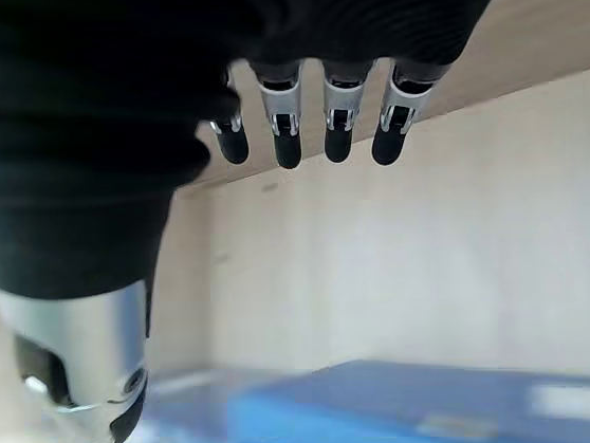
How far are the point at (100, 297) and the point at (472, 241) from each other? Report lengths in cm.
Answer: 31.3 cm
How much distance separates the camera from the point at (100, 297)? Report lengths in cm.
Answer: 7.7 cm
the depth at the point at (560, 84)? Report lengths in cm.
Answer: 28.3 cm
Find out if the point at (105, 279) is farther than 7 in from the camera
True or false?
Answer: false
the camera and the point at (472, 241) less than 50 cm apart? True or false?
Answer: true
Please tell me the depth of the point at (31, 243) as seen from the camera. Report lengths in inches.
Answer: 2.6 in
